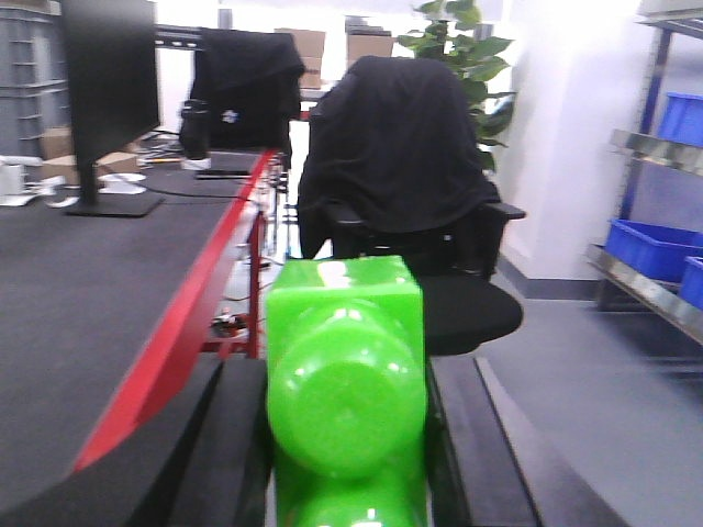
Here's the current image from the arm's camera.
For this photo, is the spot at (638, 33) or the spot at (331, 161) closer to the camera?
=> The spot at (331, 161)
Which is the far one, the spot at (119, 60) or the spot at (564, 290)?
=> The spot at (564, 290)
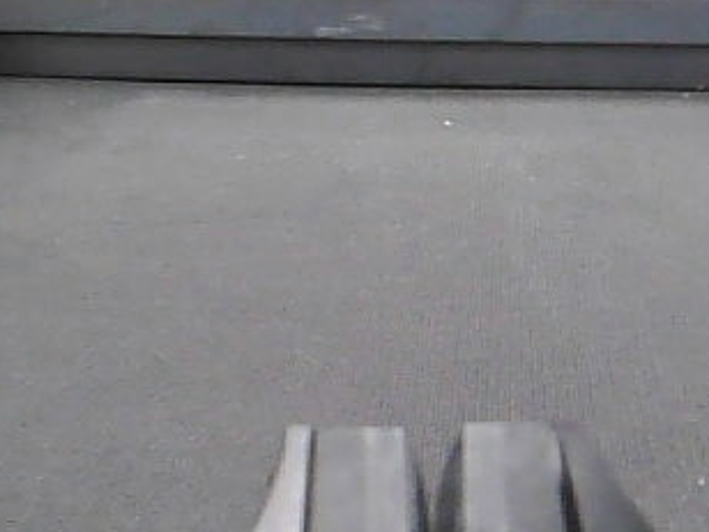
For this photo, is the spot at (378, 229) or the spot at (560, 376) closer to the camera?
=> The spot at (560, 376)
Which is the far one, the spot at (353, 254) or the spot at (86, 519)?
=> The spot at (353, 254)
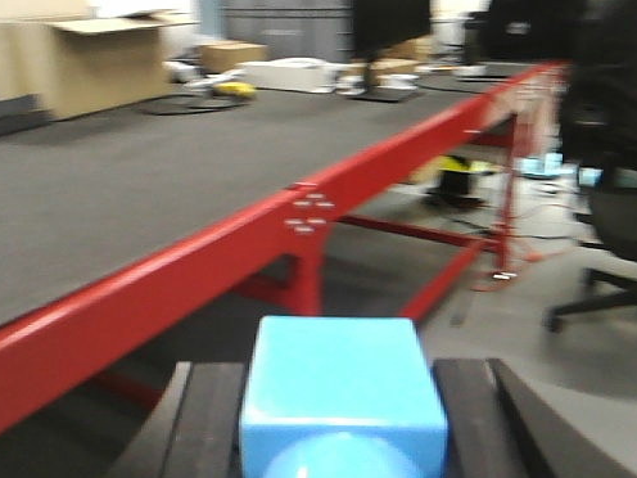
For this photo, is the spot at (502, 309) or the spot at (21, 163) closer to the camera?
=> The spot at (21, 163)
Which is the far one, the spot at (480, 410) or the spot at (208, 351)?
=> The spot at (208, 351)
